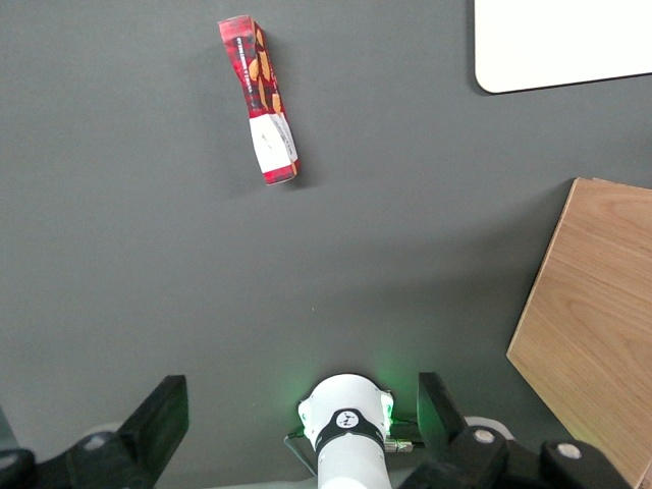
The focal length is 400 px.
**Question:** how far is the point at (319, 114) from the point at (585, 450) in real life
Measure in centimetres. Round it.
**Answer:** 59 centimetres

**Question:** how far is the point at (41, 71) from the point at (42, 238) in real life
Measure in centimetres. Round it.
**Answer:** 26 centimetres

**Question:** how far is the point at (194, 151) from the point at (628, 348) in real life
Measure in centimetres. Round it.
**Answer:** 66 centimetres

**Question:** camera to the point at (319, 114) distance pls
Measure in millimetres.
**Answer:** 613 millimetres

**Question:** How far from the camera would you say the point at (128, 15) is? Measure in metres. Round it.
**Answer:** 0.57 metres

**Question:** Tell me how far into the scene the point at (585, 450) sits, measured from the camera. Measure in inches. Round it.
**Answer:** 4 inches

